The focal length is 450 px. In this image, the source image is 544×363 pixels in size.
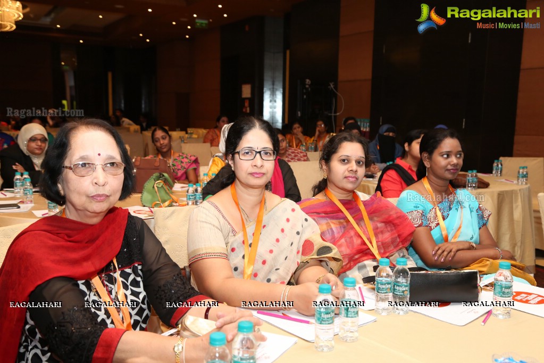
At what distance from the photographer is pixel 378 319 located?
57.0 inches

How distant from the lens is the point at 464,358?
46.9 inches

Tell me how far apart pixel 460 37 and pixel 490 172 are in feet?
6.35

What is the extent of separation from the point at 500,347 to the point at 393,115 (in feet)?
21.5

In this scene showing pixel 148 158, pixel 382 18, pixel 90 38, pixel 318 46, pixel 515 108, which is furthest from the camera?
pixel 90 38

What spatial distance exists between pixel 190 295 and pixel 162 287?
105mm

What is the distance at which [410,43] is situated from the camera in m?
6.99

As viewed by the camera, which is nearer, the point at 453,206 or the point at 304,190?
the point at 453,206

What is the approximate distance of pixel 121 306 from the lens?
4.65 feet

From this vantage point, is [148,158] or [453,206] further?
[148,158]

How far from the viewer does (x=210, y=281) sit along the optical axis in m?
1.67

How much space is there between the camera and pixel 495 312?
4.88 ft

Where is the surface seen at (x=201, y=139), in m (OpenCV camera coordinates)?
(-1.57, -0.93, 9.91)

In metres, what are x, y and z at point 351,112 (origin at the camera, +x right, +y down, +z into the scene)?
(1.53, -1.32, 8.56)

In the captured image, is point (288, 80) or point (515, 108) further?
point (288, 80)

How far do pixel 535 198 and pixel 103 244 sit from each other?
4789 mm

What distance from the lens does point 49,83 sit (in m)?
16.2

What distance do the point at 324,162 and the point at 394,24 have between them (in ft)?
18.7

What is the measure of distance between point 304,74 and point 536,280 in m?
6.83

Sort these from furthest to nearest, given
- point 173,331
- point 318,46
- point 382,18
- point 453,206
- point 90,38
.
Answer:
point 90,38, point 318,46, point 382,18, point 453,206, point 173,331

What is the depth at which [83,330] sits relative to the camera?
119 centimetres

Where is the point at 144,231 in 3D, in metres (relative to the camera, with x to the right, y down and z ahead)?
(-0.45, 0.18, 1.57)

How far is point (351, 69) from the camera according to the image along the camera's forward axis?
855cm
